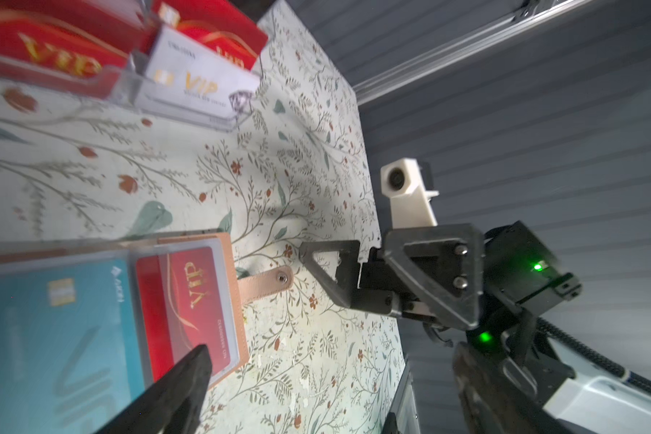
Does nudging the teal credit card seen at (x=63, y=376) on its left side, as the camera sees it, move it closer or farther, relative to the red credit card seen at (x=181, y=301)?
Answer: Closer.
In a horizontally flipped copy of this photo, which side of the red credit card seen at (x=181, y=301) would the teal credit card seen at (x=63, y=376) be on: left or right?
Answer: Right.
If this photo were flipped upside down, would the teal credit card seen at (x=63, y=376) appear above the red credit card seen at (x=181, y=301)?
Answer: Yes.
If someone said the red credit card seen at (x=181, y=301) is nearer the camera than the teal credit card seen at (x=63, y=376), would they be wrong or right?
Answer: Wrong.
